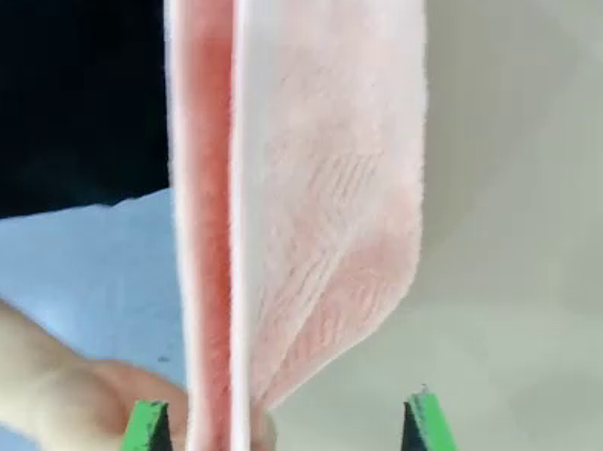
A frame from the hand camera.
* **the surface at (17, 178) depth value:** 19.3 inches
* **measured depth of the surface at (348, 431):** 22.9 inches
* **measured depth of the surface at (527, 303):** 19.6 inches
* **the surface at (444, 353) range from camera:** 21.0 inches
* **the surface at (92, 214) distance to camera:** 72.4 inches
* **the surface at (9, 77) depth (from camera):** 17.6 inches
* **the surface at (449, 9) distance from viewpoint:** 19.5 inches
